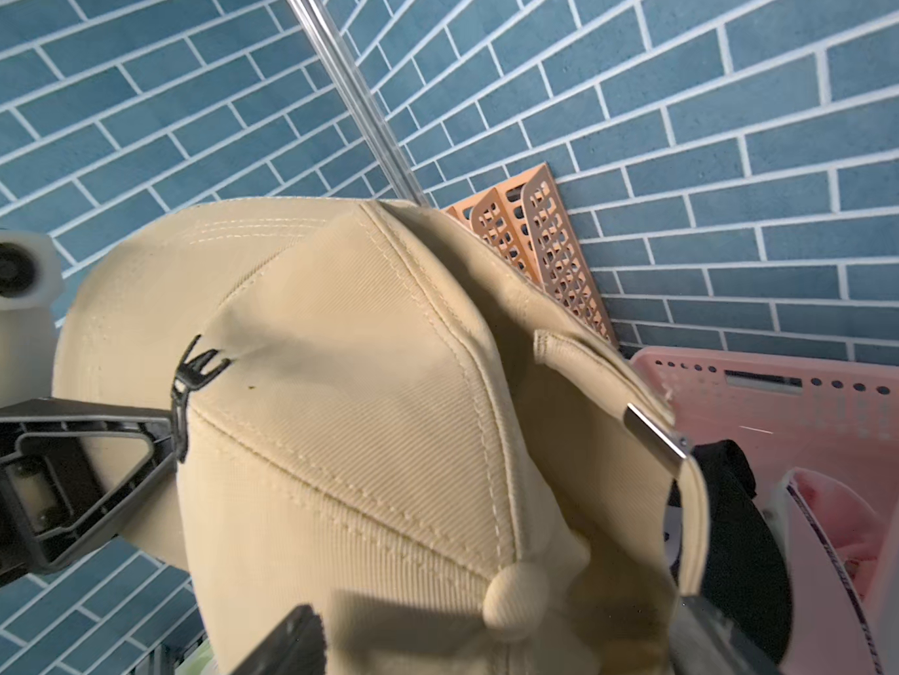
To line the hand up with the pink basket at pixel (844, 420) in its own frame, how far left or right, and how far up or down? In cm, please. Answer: right: 31.4 centimetres / down: 12.7 centimetres
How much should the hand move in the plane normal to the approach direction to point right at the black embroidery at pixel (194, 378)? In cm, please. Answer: left: 9.1 centimetres / up: 2.3 centimetres
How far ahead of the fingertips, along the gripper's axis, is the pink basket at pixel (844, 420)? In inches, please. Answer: 10.6 inches
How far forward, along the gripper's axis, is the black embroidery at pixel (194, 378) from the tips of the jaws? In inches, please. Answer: 2.2 inches
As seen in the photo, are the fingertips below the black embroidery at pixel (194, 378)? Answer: yes
